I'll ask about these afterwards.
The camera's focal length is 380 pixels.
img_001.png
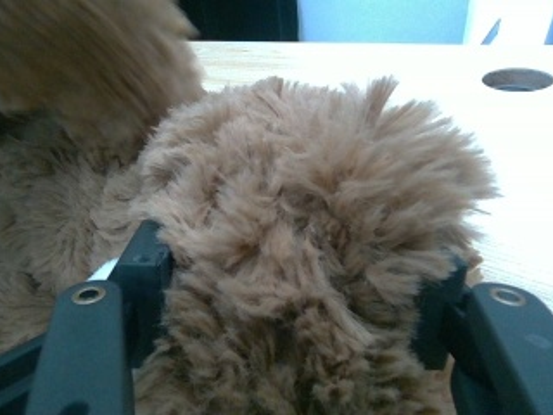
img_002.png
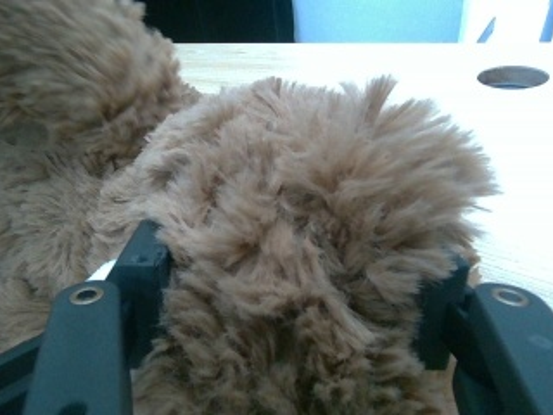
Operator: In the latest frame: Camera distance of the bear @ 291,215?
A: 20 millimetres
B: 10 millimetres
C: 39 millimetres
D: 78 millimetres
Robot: D
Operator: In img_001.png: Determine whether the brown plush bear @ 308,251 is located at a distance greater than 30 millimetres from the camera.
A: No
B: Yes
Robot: B
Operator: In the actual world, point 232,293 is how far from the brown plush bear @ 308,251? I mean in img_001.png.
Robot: 17 millimetres
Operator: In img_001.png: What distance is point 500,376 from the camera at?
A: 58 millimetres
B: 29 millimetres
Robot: A
